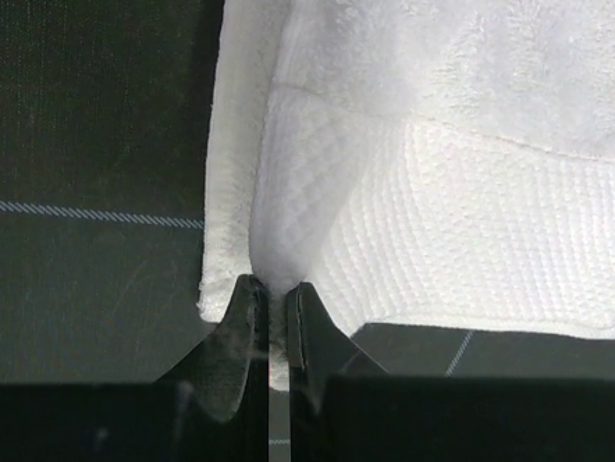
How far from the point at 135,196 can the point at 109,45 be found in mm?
45

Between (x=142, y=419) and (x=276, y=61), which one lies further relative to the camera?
(x=276, y=61)

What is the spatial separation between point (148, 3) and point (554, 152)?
5.36 inches

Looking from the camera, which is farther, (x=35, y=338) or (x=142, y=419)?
(x=35, y=338)

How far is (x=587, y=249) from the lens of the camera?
209mm

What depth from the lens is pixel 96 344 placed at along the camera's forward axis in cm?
18.9

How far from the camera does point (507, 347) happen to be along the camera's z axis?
246mm

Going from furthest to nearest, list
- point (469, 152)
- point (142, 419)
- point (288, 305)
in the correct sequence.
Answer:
1. point (469, 152)
2. point (288, 305)
3. point (142, 419)

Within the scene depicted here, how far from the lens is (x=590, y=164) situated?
191 millimetres

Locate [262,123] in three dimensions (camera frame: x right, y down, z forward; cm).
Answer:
(-1.3, -3.1, 15.5)

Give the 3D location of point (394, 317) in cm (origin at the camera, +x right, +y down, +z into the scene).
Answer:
(3.2, 3.2, 20.4)

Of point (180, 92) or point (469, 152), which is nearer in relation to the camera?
point (180, 92)

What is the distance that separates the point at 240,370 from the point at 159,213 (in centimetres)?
9.5

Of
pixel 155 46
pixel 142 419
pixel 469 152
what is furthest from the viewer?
pixel 469 152

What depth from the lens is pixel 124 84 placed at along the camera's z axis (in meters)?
0.144

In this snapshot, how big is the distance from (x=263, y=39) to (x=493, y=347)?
0.560 ft

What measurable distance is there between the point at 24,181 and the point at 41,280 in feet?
0.115

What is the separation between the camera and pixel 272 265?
0.143 meters

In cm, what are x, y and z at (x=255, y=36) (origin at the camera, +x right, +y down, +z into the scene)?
(-1.4, -5.1, 14.4)

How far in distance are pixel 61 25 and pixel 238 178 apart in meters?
0.062

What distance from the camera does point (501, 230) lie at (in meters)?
0.195

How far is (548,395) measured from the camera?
1.34 inches

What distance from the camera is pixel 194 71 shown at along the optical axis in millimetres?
147
